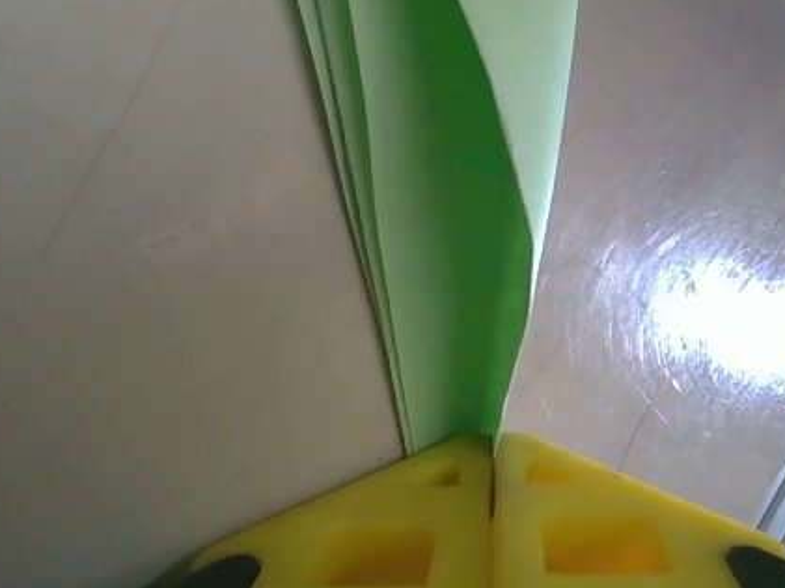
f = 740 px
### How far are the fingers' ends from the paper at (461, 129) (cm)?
4.5 centimeters

